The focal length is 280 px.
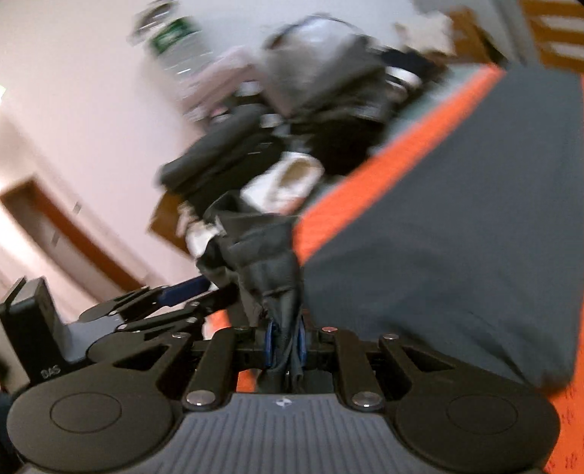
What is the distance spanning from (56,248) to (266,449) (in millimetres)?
4152

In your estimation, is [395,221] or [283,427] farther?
[395,221]

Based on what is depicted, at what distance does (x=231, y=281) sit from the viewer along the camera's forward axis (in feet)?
0.823

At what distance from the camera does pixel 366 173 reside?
0.449 meters

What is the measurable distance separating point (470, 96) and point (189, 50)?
2.733 ft

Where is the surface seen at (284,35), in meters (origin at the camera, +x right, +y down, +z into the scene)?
(-0.020, -0.622, 0.712)

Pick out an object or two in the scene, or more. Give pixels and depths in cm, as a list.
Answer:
- stacked clothes (254, 152): 54.0 cm
- bottle (175, 50): 72.2 cm

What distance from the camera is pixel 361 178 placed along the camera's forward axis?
447mm

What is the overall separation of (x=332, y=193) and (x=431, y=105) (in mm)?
309

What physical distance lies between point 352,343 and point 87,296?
3.009 metres

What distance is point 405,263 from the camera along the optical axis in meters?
0.259

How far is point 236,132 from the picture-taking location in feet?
1.684

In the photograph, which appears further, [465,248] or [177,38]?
[177,38]

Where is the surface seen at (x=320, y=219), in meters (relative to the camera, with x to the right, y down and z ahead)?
(0.044, -0.027, 0.431)

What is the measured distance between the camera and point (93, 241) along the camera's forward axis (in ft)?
9.686

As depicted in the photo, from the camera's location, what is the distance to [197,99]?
76.8 cm

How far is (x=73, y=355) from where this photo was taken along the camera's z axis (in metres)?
0.147

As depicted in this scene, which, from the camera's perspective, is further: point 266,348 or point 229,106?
point 229,106
